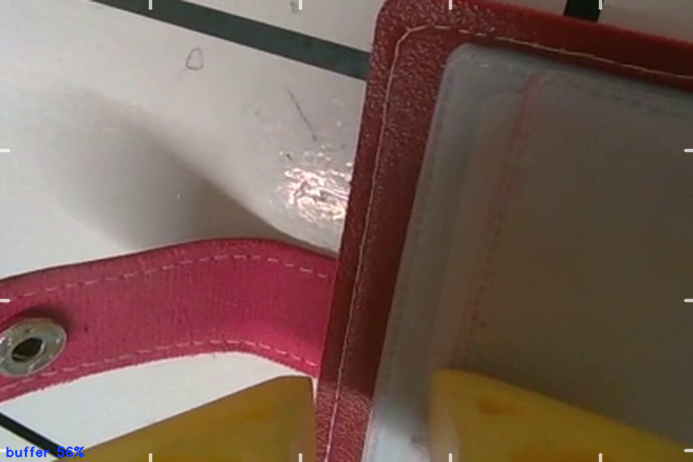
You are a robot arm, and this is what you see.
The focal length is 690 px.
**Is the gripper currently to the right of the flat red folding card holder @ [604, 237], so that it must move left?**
no

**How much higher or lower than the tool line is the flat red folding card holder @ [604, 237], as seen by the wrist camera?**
29 mm up

